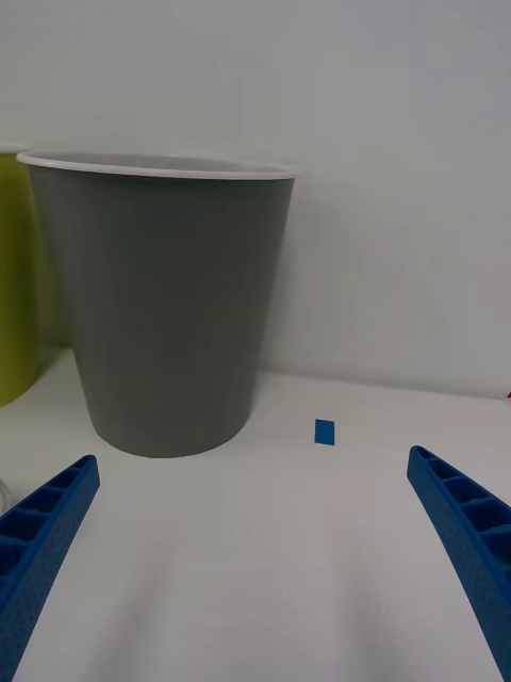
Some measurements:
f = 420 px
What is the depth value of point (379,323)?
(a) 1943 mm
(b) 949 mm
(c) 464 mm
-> c
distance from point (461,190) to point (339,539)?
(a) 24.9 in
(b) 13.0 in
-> b
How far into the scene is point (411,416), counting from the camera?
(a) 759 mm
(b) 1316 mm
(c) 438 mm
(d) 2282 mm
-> c
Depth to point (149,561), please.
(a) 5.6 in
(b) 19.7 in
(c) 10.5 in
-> c
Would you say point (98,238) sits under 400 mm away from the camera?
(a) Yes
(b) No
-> a
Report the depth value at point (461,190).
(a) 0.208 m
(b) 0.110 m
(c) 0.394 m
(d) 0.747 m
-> c
